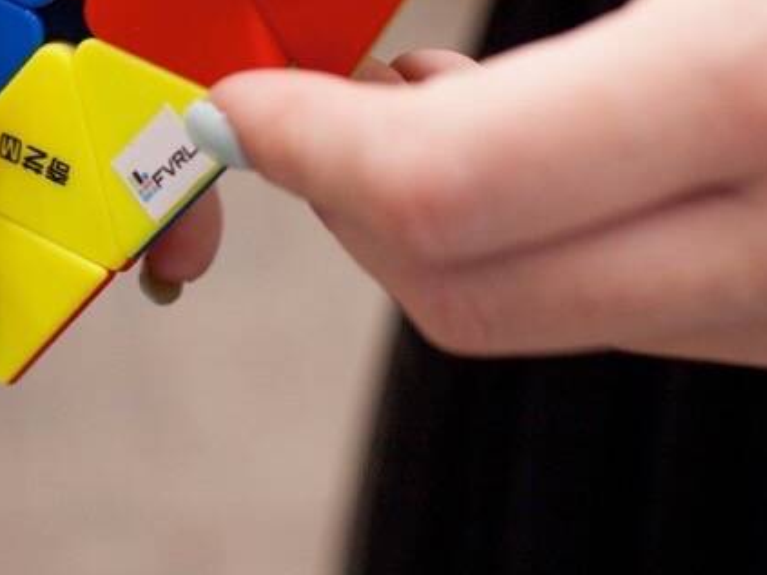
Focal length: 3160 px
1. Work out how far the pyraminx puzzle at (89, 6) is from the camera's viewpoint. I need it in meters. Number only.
0.481
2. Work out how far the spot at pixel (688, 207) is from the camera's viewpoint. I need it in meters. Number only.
0.401
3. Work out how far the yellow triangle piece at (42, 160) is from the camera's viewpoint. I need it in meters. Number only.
0.490
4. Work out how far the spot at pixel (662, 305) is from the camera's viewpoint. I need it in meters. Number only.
0.403
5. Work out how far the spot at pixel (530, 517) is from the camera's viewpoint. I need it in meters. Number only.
0.595
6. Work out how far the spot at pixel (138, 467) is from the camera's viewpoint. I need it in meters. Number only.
1.647
